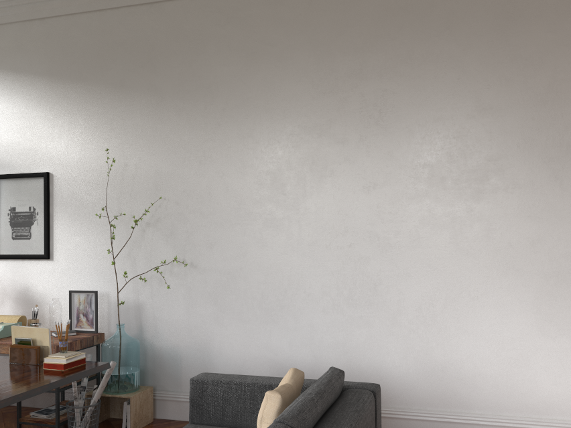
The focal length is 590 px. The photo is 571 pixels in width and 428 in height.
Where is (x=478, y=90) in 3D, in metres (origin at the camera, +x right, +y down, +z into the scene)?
(1.44, -0.92, 4.47)

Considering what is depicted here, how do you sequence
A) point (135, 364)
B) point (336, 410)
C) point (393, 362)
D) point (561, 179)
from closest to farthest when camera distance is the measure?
point (336, 410) → point (561, 179) → point (393, 362) → point (135, 364)

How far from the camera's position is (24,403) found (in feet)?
18.3

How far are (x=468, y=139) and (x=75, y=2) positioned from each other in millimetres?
3734

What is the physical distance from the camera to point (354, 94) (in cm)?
475

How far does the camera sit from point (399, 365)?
456cm

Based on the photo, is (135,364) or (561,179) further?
(135,364)

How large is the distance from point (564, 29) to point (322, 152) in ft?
6.46

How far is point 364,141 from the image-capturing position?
15.5 ft

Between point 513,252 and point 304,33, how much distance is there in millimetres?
2384

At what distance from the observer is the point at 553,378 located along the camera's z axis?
424 cm

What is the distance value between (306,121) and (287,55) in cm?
57

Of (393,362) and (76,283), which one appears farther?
(76,283)

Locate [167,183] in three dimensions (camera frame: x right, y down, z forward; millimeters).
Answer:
(-1035, -269, 5215)

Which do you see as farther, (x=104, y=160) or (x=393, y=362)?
(x=104, y=160)

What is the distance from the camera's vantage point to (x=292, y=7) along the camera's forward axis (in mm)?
4926

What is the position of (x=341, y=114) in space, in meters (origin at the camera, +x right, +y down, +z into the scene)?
(0.45, -0.80, 4.77)

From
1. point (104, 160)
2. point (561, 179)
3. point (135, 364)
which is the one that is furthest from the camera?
point (104, 160)

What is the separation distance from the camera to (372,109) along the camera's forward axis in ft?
15.4

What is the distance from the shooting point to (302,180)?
485 centimetres

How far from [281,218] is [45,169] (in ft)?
7.78

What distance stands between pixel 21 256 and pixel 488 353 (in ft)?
13.9

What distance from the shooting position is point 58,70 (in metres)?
5.59
